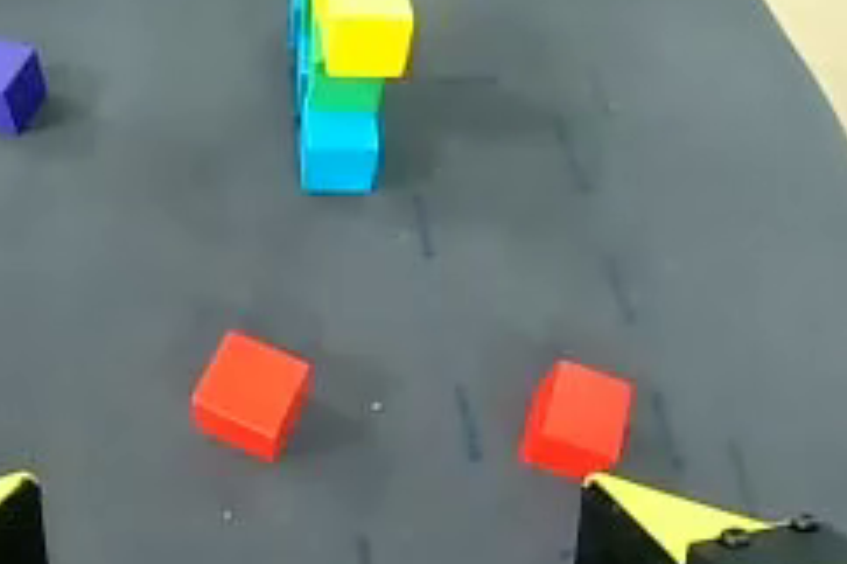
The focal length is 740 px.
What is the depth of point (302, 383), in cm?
24.3
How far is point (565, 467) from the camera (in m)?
0.25
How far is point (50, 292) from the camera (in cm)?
28.2
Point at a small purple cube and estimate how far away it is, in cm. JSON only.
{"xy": [1, 85], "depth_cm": 30.1}
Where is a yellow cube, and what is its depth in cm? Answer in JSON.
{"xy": [365, 15], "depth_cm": 25.6}
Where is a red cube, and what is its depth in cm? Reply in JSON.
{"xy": [250, 394], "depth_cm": 23.7}
